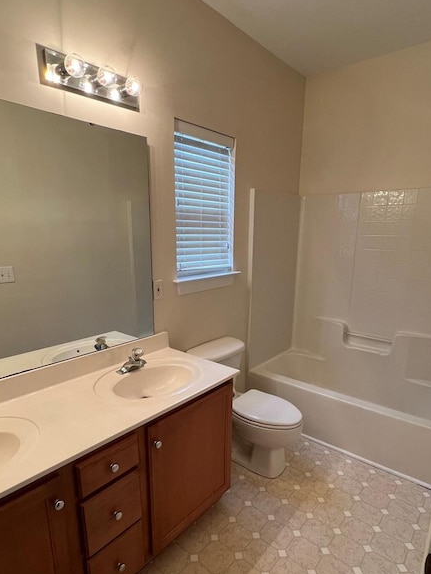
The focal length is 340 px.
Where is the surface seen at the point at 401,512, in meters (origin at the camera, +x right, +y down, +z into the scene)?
(0.99, 1.22, 1.75)

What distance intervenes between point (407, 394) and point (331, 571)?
4.94 feet

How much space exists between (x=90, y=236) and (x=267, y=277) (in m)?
1.49

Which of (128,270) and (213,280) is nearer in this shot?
(128,270)

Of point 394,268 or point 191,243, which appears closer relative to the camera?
point 191,243

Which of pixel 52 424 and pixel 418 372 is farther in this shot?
pixel 418 372

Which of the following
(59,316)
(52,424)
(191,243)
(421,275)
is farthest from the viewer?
(421,275)

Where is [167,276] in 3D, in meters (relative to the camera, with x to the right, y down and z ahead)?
(-0.27, -0.05, 1.90)

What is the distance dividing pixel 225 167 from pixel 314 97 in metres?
1.14

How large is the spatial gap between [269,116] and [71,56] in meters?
1.47

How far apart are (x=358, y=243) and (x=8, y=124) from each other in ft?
7.73

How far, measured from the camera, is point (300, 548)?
59.8 inches

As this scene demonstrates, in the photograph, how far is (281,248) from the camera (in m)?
2.80

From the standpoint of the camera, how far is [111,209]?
1631mm

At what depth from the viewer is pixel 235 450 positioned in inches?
86.0

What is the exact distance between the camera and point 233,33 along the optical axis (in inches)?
84.1

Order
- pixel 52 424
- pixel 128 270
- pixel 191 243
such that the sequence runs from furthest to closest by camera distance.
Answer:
pixel 191 243, pixel 128 270, pixel 52 424

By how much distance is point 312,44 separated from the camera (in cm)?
236

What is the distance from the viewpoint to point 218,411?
1546 millimetres

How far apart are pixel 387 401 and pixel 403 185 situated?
5.24ft

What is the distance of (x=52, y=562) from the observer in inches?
37.7

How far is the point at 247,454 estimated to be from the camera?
2.13 meters

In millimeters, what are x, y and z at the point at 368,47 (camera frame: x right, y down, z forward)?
(990, -1541, 2413)
